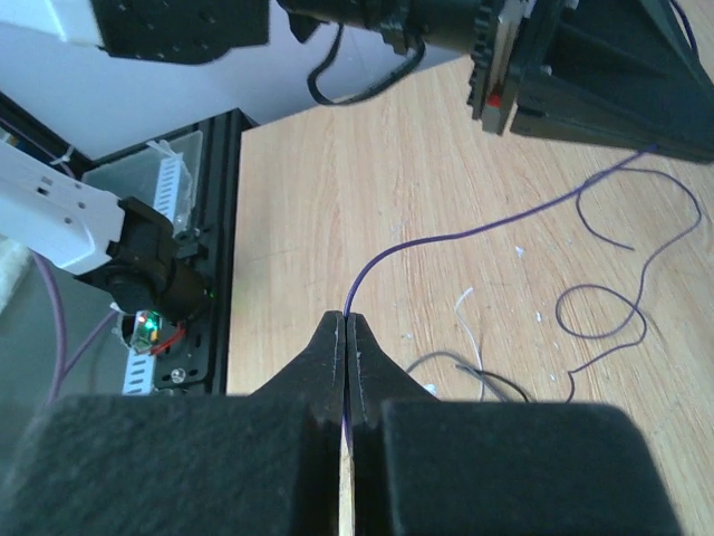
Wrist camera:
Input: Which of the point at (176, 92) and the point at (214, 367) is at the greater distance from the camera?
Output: The point at (176, 92).
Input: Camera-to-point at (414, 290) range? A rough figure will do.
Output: 43 cm.
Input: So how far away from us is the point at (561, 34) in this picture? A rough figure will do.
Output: 16 cm.
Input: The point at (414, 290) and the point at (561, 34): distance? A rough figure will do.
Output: 29 cm.
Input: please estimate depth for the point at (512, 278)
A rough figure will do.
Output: 40 cm.
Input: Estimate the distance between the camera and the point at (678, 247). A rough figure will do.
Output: 37 cm.
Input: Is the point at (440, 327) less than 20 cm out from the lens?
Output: No.
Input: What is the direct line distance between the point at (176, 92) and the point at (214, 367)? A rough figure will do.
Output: 42 cm.
